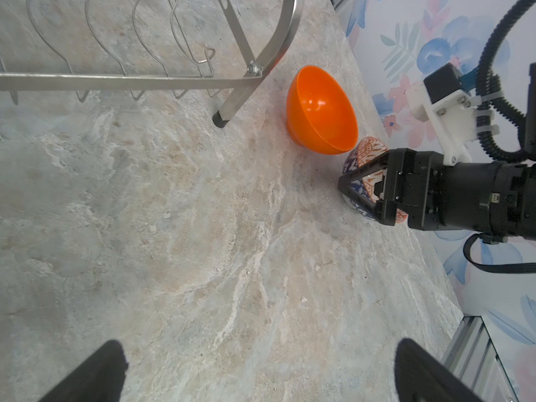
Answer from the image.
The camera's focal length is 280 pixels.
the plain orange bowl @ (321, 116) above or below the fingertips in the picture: above
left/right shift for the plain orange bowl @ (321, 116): 0.084 meters to the right
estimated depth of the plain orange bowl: 0.388 meters
